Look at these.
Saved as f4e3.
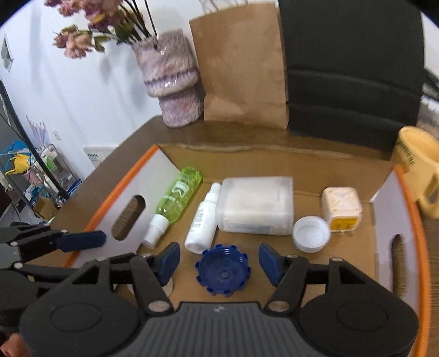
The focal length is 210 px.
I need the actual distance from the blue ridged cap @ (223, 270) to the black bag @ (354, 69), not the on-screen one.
35.2cm
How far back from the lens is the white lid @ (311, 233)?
20.3cm
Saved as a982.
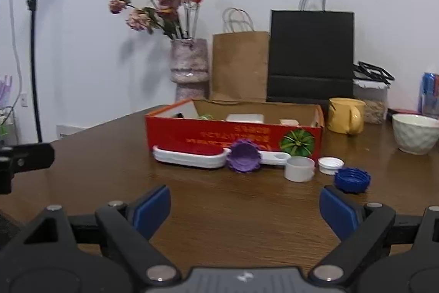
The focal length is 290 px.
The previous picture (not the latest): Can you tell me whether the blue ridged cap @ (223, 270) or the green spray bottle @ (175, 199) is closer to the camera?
the blue ridged cap
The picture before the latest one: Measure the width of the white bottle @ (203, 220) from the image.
2.7cm
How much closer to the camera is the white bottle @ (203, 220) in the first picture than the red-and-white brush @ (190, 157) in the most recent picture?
22.8cm
